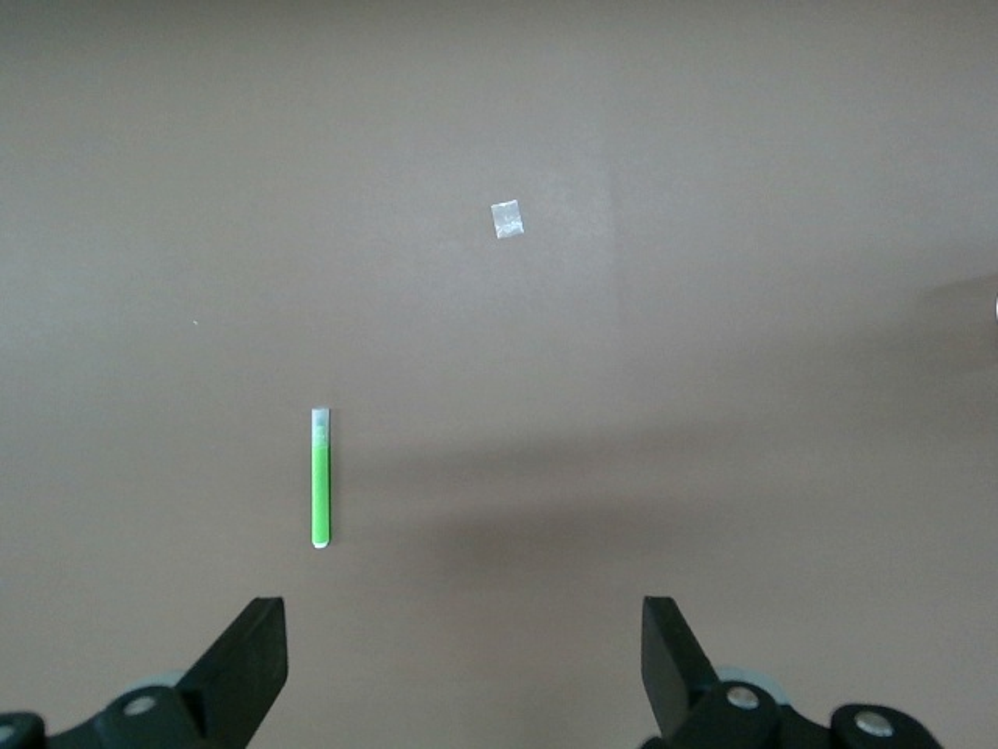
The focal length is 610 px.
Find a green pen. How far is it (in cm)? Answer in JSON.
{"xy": [320, 476], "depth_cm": 56.4}
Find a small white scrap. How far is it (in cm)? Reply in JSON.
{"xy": [507, 219], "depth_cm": 53.7}
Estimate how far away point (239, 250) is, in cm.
55.2
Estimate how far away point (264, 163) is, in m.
0.542
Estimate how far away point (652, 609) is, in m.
0.146
